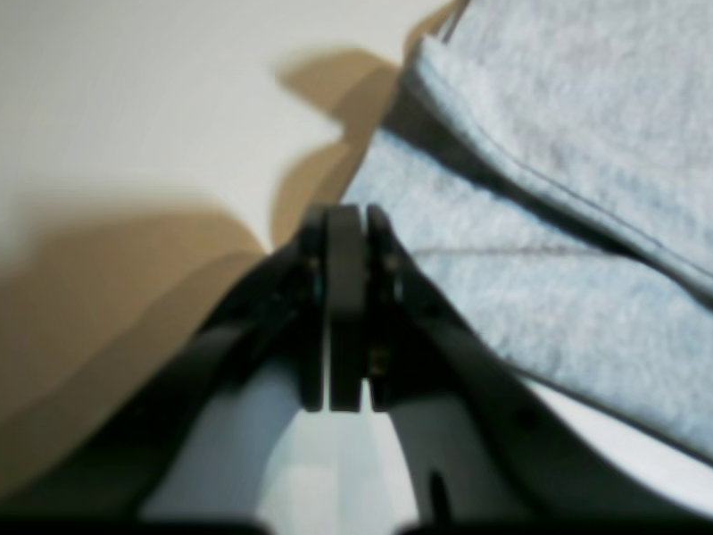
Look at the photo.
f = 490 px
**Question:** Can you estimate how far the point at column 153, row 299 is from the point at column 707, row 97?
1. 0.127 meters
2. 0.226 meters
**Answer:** 2

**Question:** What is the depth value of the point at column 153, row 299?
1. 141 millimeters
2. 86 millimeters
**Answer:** 1

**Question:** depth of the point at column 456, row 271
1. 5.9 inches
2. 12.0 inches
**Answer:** 1

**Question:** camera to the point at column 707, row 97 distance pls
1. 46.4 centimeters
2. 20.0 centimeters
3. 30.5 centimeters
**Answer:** 2

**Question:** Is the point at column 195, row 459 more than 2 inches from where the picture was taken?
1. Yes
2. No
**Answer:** 1

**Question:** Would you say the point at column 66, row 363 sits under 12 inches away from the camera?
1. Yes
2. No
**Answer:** 1

